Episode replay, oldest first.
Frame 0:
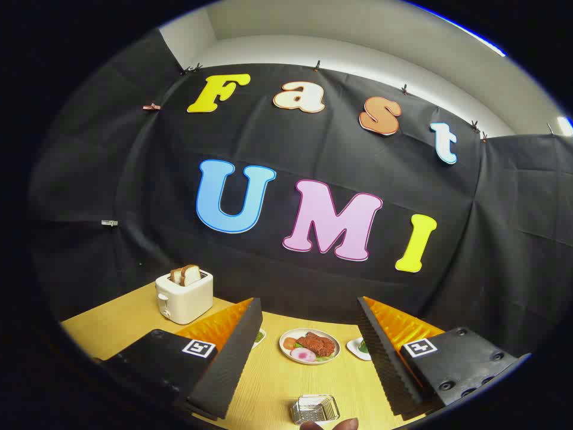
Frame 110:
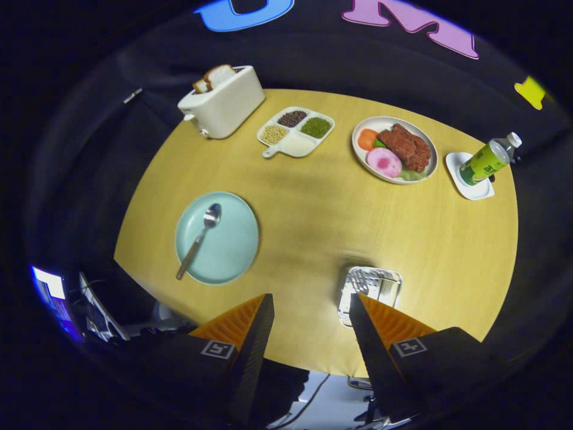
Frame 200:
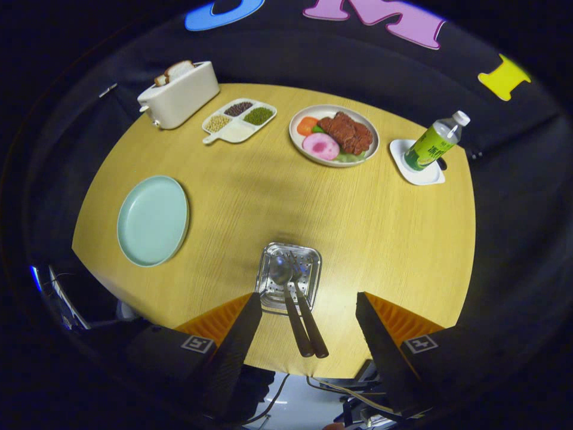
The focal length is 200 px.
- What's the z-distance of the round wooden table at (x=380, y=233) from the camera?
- Roughly 0.326 m.
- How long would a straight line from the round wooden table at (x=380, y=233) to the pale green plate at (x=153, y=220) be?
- Looks like 0.459 m.
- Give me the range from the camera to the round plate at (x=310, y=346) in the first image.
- The depth is 0.478 m.
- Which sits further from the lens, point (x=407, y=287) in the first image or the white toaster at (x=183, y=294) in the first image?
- Point (x=407, y=287) in the first image, it's more distant.
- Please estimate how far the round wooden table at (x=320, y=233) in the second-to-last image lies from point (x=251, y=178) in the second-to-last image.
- That's roughly 0.207 m.
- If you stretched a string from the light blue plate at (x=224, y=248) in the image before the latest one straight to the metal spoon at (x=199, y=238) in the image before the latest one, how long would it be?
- ~0.070 m
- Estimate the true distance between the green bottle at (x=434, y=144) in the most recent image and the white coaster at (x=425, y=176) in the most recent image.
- Approximately 0.117 m.
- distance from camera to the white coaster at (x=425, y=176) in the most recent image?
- 0.355 m.
